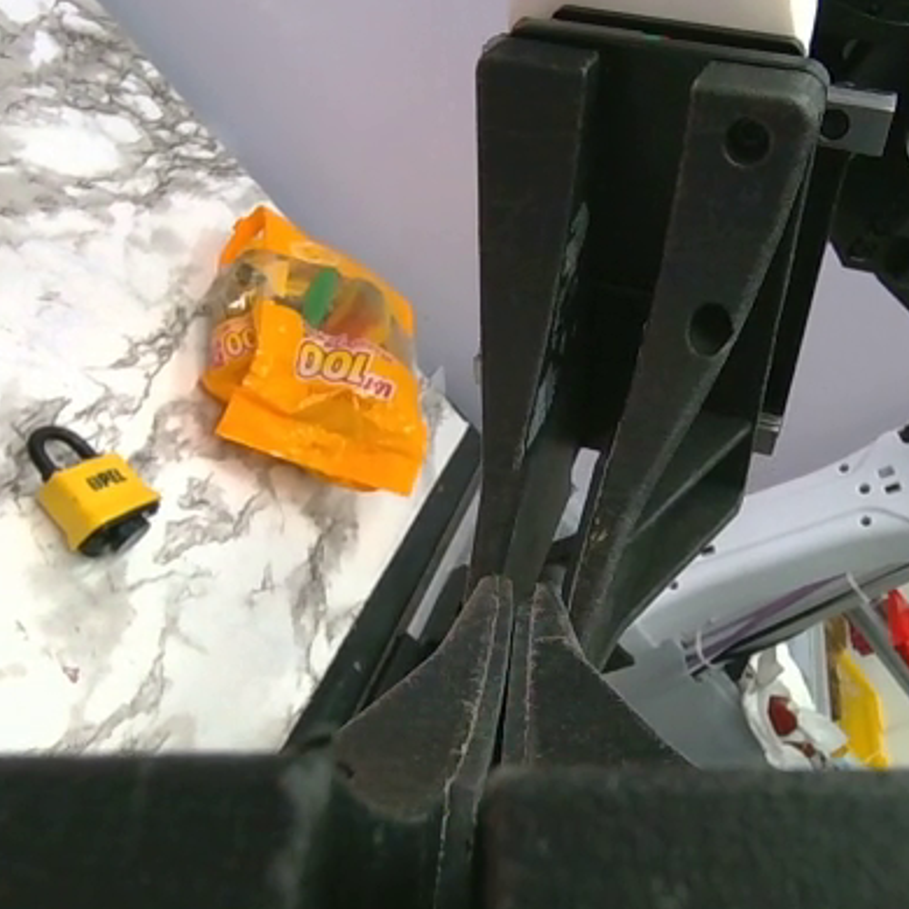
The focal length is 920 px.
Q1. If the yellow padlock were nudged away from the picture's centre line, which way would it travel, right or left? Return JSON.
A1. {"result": "left"}

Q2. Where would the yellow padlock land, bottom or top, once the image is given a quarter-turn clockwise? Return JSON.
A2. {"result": "top"}

